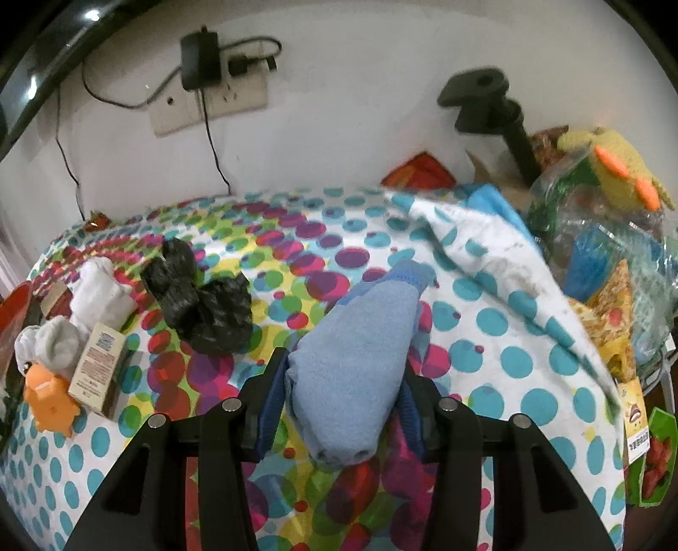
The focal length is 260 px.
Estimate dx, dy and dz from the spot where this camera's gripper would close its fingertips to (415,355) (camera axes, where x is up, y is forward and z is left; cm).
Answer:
(0.0, 0.5, -4.1)

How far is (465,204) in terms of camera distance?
9.28 inches

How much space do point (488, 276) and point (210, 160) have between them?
34.2cm

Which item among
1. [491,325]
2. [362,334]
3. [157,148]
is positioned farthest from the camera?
[157,148]

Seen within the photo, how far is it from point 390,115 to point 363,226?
0.14 m

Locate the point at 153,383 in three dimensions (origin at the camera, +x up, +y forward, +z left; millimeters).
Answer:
(-66, 137, 126)

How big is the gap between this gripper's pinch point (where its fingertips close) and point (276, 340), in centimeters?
5.1

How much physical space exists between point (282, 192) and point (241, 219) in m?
0.07

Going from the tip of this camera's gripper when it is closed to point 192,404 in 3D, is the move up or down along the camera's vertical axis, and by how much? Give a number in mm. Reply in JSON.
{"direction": "down", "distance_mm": 34}

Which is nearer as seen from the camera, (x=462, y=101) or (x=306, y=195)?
(x=462, y=101)

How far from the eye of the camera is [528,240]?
0.582 feet

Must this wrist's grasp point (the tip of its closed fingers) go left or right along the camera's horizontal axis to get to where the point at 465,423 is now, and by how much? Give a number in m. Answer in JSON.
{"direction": "right", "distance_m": 0.037}

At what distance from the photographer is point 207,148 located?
10.80 inches

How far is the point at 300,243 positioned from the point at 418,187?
0.17 meters

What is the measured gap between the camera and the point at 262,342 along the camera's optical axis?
0.16m

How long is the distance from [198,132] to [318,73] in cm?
16.7

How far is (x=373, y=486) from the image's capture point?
0.310 feet

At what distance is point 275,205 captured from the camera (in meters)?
0.29

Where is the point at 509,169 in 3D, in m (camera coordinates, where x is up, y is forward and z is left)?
(0.160, 0.269, -0.230)

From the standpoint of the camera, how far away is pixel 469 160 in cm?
27.4

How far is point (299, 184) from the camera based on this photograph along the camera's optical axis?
0.32 meters

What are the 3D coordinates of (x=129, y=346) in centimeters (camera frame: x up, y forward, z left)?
(-4.8, 15.8, 17.0)

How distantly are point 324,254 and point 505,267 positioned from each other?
0.14 m

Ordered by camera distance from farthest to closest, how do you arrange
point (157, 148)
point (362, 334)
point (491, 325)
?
point (157, 148)
point (491, 325)
point (362, 334)

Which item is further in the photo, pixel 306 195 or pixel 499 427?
pixel 306 195

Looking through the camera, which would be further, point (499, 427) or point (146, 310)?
point (146, 310)

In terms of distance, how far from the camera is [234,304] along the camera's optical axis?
0.16m
